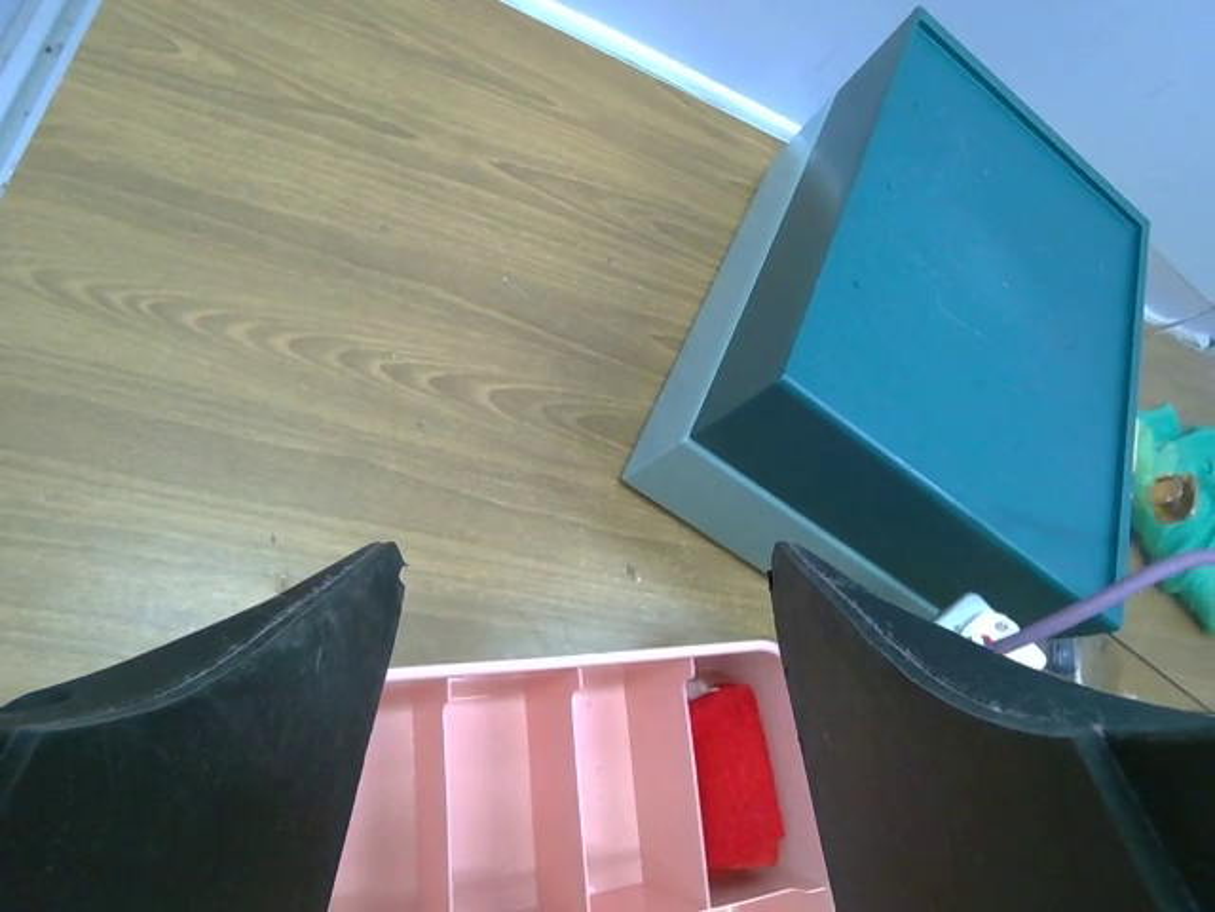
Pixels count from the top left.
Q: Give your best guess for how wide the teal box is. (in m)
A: ~0.275 m
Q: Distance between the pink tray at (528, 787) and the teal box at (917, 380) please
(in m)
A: ~0.286 m
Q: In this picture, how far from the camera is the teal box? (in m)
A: ~0.367 m
